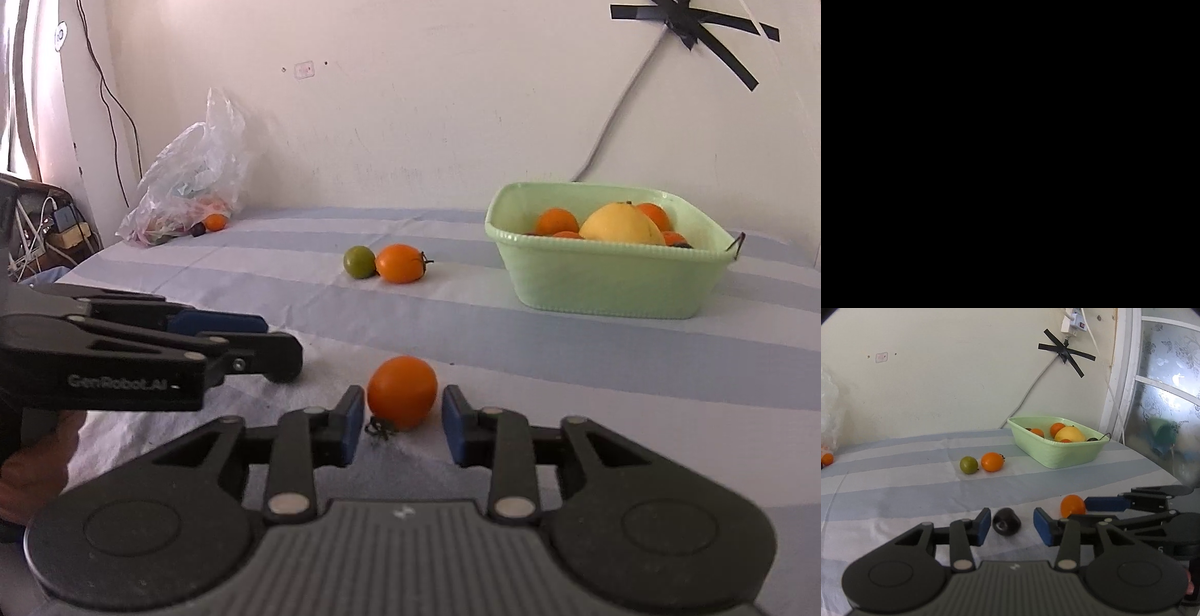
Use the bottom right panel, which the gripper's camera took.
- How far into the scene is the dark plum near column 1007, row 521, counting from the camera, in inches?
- About 6.3 in.
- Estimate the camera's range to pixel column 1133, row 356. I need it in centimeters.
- About 44.6 cm.
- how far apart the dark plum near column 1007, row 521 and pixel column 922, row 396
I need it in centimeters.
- About 38.1 cm.
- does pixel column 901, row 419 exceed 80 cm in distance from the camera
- No.
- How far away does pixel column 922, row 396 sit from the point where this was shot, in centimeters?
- About 36.6 cm.
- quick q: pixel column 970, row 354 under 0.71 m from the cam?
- Yes.
